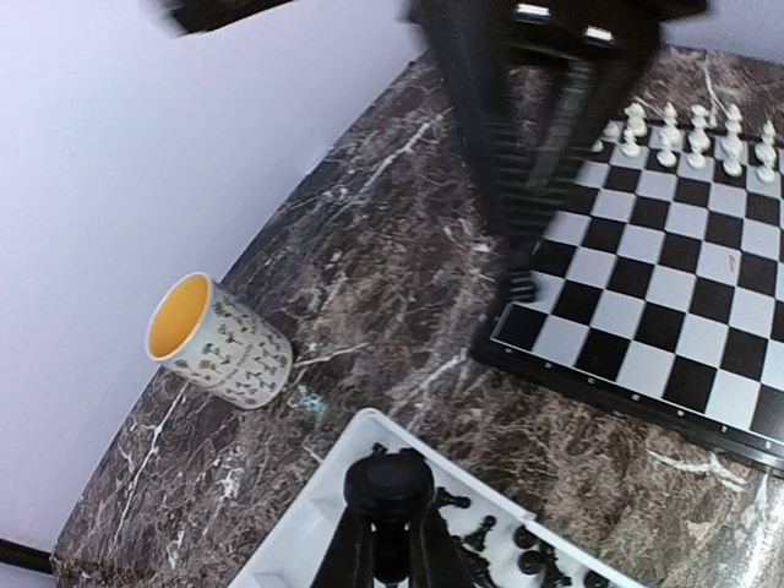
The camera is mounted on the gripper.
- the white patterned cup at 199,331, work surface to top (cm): 11.8
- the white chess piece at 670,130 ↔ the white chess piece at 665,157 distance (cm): 3.4
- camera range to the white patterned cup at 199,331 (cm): 30.5
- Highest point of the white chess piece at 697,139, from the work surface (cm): 4.9
